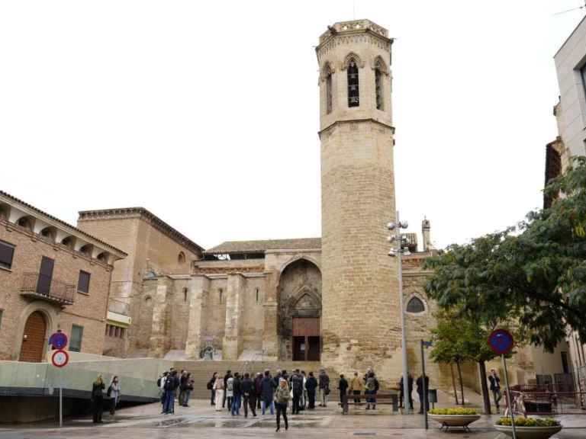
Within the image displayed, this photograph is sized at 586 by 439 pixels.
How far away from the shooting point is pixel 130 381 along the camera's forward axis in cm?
2116

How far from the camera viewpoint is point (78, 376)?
17412mm

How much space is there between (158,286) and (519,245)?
95.4 feet

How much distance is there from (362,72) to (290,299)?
50.2 ft

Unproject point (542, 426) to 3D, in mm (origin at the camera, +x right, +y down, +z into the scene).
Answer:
(4816, 4003, 10015)

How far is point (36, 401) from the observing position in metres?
18.5

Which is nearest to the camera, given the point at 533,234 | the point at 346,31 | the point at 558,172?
the point at 533,234

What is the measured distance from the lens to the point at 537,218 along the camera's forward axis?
10.5m

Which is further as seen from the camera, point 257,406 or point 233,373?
point 233,373

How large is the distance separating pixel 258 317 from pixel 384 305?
966 cm

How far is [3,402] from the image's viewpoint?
17987mm

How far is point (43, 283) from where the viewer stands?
21.8 metres

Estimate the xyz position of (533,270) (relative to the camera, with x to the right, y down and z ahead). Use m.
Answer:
(4.13, 0.88, 8.90)

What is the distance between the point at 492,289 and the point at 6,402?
1676 cm

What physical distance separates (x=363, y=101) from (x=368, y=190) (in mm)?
5557

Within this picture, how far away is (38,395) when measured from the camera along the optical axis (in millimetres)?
16411

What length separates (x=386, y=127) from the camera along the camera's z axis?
30.6 meters

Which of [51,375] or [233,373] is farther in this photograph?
[233,373]

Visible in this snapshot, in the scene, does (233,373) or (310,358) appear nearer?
(233,373)

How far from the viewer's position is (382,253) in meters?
28.5

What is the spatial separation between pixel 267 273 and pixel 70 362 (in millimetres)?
16570

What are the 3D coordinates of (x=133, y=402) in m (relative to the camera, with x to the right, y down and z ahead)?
(-6.76, 7.77, 22.01)

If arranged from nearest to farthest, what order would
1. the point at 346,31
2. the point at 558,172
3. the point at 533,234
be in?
the point at 533,234 < the point at 558,172 < the point at 346,31
